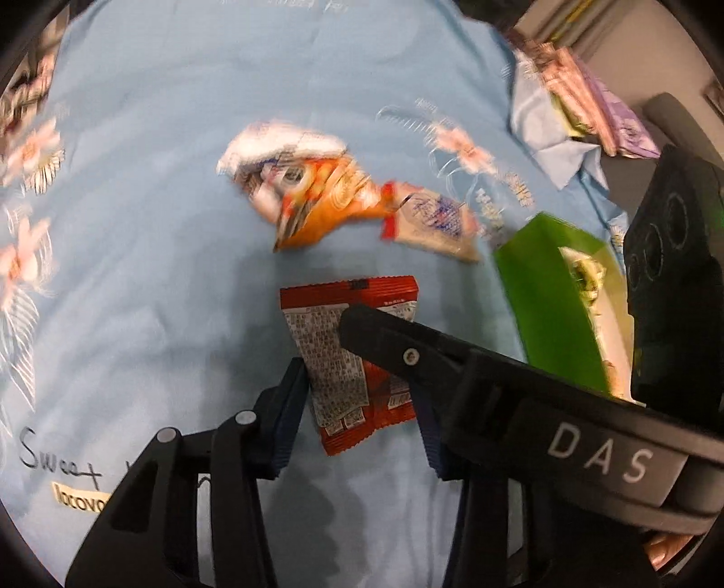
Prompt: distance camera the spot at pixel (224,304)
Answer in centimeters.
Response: 15.1

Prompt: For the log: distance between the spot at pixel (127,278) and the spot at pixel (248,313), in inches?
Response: 3.5

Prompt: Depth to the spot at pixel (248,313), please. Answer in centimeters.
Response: 15.4

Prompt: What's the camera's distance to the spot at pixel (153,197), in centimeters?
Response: 15.7

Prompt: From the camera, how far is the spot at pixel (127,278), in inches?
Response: 5.1

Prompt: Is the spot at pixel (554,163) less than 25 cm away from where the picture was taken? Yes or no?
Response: No

